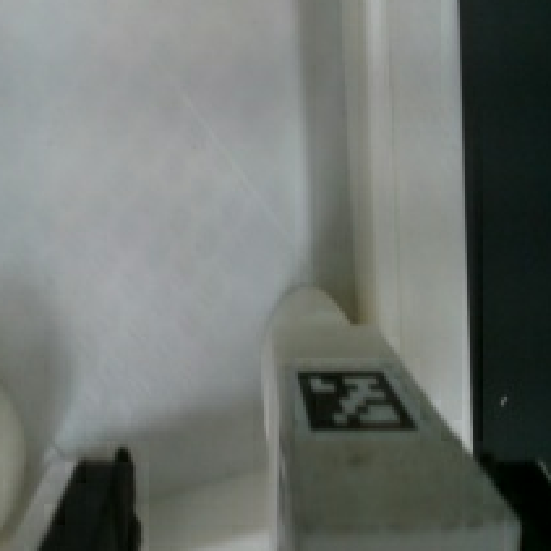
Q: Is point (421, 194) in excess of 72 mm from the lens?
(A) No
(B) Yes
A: (B)
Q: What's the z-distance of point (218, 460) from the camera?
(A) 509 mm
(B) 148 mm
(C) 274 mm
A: (B)
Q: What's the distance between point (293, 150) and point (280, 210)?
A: 12 mm
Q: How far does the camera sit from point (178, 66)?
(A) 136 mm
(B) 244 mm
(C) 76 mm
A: (A)
